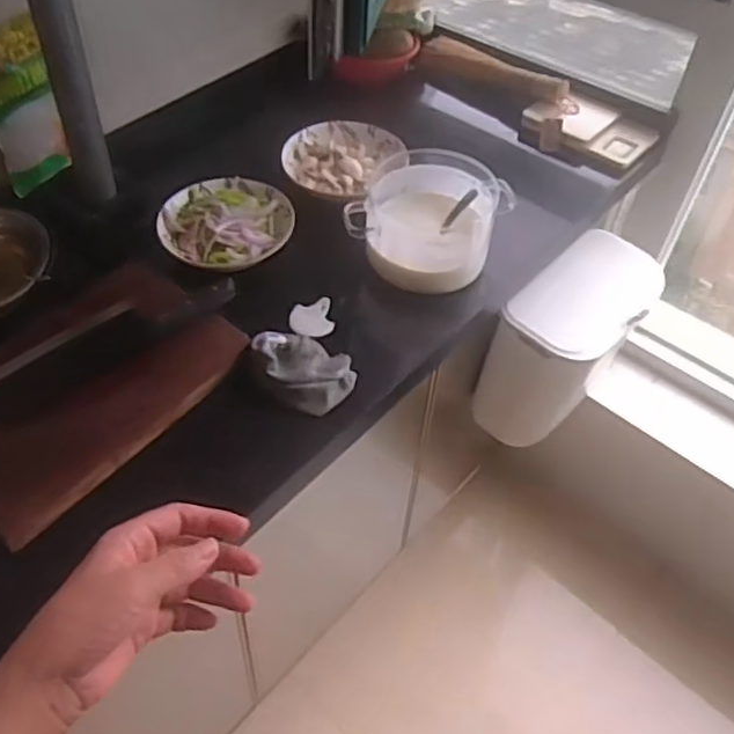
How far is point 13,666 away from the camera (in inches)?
14.46

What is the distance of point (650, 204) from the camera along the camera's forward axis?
124.1 centimetres

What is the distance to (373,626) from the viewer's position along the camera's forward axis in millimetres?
1382

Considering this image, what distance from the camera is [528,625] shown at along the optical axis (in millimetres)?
1454

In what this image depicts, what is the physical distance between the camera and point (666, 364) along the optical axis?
141.7cm

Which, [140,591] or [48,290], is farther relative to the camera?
[48,290]

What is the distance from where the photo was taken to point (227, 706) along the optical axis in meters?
1.229

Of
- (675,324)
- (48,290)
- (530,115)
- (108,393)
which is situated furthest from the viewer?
(675,324)

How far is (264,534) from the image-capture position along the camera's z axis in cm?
124.9

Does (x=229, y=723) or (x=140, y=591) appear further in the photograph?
(x=229, y=723)

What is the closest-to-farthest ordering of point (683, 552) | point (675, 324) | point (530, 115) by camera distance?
point (530, 115) → point (683, 552) → point (675, 324)

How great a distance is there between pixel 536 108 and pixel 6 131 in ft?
2.588

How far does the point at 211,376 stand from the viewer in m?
0.822

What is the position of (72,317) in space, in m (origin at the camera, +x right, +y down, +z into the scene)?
(-0.364, -0.060, 0.875)

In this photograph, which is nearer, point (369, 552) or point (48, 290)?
point (48, 290)

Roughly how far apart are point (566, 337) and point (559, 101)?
0.412 meters

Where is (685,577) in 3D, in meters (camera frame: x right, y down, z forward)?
(0.620, 0.404, 1.605)

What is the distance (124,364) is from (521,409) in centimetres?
60.8

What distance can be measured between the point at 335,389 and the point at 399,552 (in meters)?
0.673

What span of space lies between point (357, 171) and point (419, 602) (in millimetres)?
804

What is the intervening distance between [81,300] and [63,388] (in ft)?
0.552

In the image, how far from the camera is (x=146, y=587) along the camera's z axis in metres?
0.403

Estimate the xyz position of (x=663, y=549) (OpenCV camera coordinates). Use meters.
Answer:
(0.583, 0.353, 1.610)
